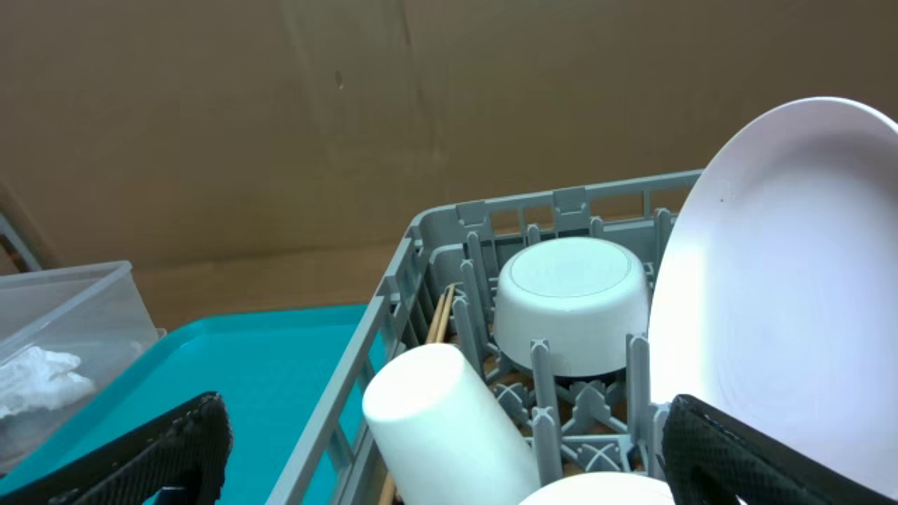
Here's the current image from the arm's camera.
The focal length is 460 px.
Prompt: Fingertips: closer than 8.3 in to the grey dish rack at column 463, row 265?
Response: nope

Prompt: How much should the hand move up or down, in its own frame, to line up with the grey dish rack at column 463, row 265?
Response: 3.8 in down

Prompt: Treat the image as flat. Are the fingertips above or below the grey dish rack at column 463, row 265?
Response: below

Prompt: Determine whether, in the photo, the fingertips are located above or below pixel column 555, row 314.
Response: below

